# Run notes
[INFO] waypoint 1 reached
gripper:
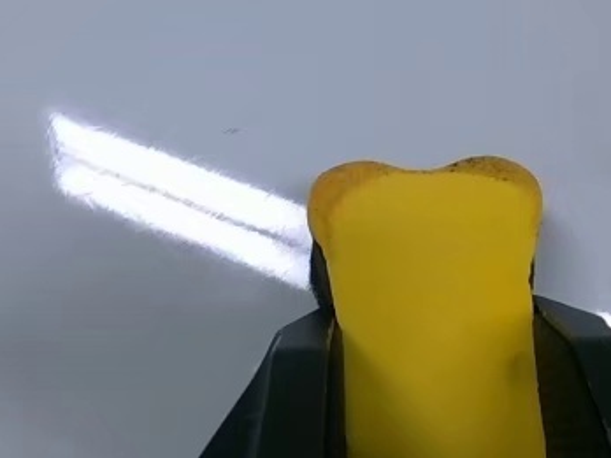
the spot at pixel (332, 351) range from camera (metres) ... 0.086
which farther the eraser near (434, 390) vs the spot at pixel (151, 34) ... spot at pixel (151, 34)
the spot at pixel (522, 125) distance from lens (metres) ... 0.118
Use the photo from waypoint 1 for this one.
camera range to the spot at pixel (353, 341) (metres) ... 0.092
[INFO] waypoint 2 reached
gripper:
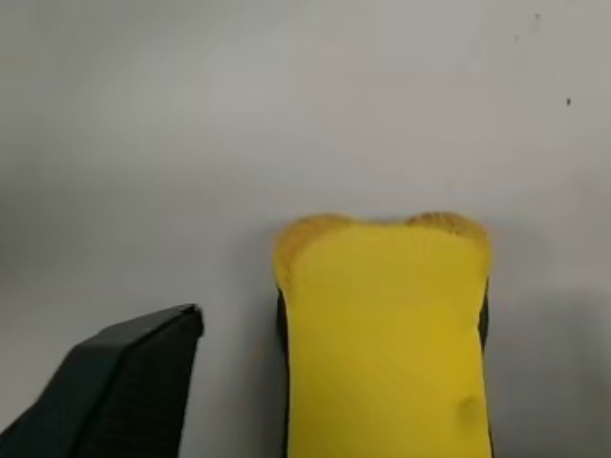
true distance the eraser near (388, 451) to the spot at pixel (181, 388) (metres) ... 0.031
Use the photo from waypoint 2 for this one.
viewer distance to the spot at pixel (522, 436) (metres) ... 0.115
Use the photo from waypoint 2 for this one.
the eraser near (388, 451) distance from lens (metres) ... 0.099
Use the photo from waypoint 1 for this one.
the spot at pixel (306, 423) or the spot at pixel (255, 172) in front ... spot at pixel (306, 423)
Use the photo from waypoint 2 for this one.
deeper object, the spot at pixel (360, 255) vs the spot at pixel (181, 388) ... spot at pixel (360, 255)
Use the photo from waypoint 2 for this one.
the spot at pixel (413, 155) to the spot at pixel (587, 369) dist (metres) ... 0.055
